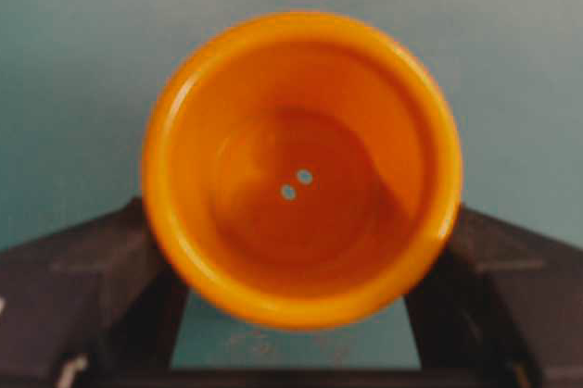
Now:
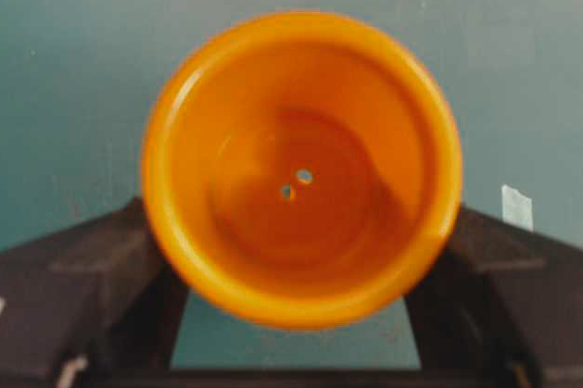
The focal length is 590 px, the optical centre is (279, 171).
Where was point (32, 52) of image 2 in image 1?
out of view
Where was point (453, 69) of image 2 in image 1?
hidden
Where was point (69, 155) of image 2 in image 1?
[25, 197]
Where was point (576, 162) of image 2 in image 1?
[506, 185]
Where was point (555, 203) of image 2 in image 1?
hidden
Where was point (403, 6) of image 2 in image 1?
hidden
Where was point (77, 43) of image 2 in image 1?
[30, 91]
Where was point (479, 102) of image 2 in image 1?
hidden
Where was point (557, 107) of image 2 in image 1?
[486, 134]
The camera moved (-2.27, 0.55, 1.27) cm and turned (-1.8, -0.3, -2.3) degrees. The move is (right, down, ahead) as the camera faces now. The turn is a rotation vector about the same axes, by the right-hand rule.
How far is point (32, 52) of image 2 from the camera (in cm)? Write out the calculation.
Same point in image 1: out of view, so can't triangulate
Depth by eye ≈ 25.0 cm
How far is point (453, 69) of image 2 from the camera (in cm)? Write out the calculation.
Same point in image 1: hidden, so can't triangulate
Depth by eye ≈ 24.5 cm
